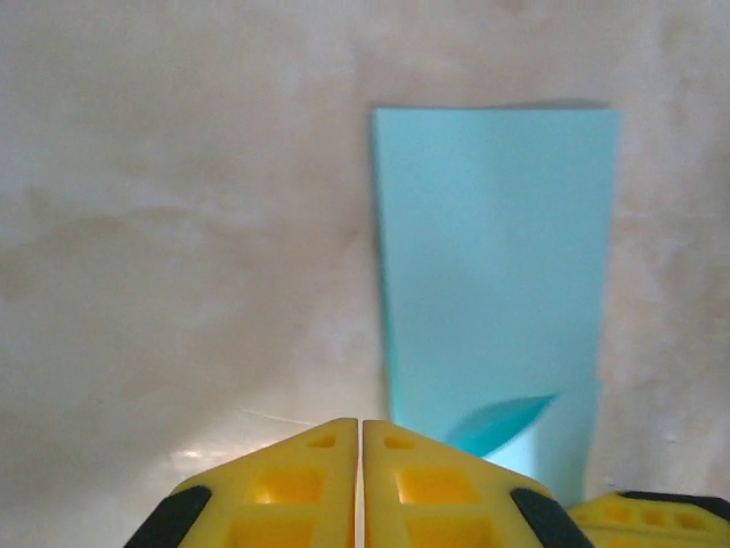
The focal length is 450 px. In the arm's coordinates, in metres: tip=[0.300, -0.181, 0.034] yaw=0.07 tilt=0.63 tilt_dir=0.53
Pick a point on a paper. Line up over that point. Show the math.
Paper: at (495, 196)
Going straight down, the gripper lands at: (311, 400)
Offset right in the picture ≈ 0.060 m
Offset up in the picture ≈ 0.050 m
Picture right, in the arm's axes = (cos(yaw), sin(yaw)) = (cos(0.07), sin(0.07)) = (0.998, 0.070)
Picture up, in the arm's axes = (-sin(yaw), cos(yaw)) = (-0.070, 0.998)
Move = offset right × picture right + offset up × picture up = 0.060 × (0.998, 0.070) + 0.050 × (-0.070, 0.998) = (0.056, 0.054) m
Target = tip + move = (0.300, -0.181) + (0.056, 0.054) = (0.356, -0.127) m
Length of the move = √(0.056² + 0.054²) = 0.078 m
Lined up already (within 0.02 m)? 0.078 ≥ 0.02, so no
